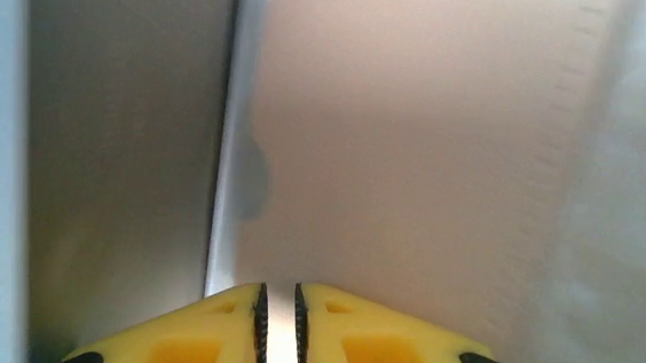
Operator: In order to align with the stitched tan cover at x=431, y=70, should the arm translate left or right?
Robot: The stitched tan cover at x=431, y=70? right.
